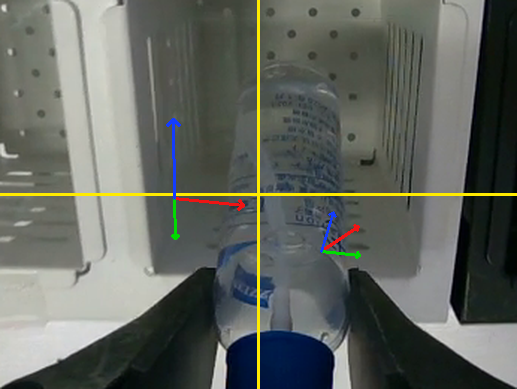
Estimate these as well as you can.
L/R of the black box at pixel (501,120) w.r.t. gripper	right
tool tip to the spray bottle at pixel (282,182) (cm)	2.5
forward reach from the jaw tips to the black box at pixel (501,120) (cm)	3.1
